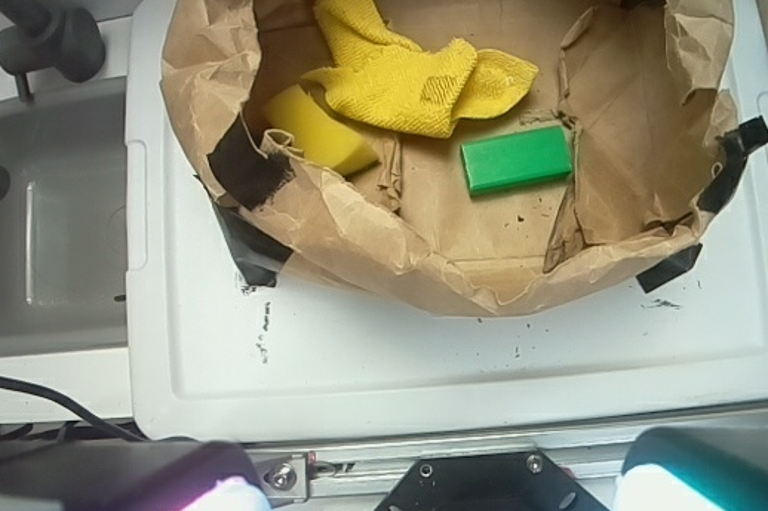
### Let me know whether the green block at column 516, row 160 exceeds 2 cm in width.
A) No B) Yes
B) Yes

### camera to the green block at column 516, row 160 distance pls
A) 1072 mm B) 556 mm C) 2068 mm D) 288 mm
D) 288 mm

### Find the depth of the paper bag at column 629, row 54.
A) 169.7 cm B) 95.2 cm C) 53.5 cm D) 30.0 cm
D) 30.0 cm

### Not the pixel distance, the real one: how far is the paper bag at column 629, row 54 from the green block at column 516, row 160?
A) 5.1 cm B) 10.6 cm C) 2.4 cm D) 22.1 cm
B) 10.6 cm

